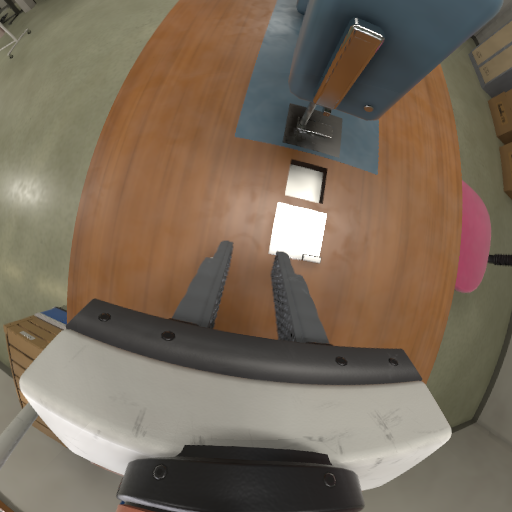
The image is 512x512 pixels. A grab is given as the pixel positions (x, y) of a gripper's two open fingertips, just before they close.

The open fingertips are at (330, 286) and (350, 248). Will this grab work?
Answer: No

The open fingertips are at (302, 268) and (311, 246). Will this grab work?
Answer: Yes

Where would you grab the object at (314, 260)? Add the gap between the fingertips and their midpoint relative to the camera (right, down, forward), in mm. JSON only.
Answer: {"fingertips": [[305, 272], [313, 244]], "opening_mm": 30, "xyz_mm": [58, 3, 247]}

